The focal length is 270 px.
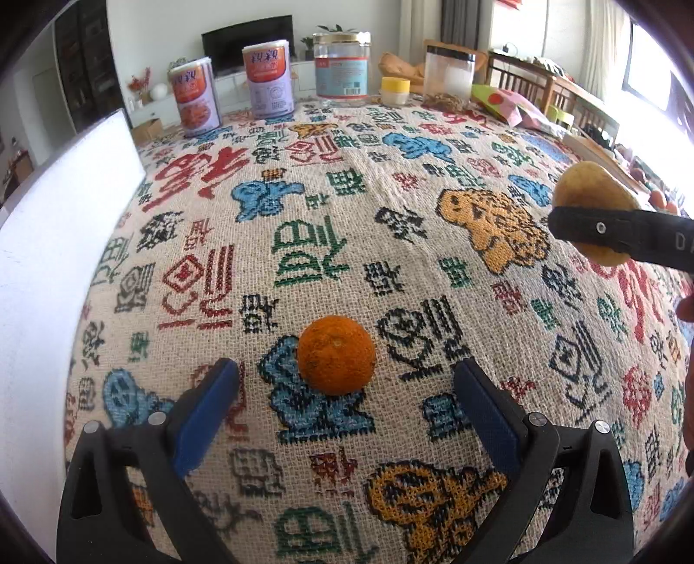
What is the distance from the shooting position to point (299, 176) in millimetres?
209

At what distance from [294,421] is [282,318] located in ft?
0.17

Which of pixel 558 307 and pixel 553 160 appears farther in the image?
pixel 553 160

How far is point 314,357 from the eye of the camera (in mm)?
94

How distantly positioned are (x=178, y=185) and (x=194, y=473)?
25.1cm

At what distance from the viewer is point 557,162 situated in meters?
0.27

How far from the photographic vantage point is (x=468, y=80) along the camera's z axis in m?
0.31

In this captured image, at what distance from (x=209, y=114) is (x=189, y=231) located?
0.838ft

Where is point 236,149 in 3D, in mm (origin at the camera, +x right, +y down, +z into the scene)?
(-122, -158, 260)

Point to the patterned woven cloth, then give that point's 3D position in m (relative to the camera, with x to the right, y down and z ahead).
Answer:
(347, 208), at (0.003, -0.055, 0.182)

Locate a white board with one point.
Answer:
[52, 269]

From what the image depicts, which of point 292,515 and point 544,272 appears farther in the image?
point 544,272

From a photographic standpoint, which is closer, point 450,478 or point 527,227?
point 450,478

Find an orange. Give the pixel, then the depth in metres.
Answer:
[336,355], 0.094 metres

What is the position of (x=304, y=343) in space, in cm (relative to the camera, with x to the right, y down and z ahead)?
(-1.5, 2.1, 9.9)

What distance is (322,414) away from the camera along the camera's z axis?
0.10m

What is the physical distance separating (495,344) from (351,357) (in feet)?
0.26

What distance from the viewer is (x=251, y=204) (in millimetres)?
188

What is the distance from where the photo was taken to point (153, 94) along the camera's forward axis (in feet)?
5.25

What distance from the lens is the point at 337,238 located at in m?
0.16
